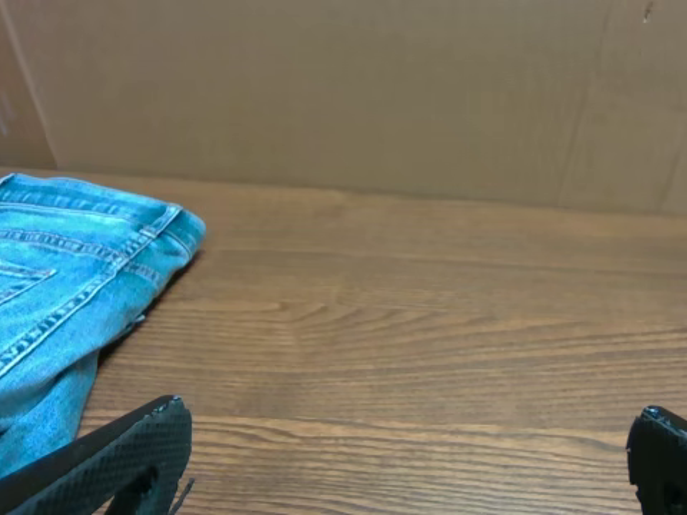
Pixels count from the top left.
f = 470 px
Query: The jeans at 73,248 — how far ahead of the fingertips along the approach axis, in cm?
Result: The jeans at 73,248: 25.4cm.
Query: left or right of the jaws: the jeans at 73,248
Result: It's left for the jeans at 73,248.
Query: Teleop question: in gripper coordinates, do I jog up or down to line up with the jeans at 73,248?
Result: You'd move down.
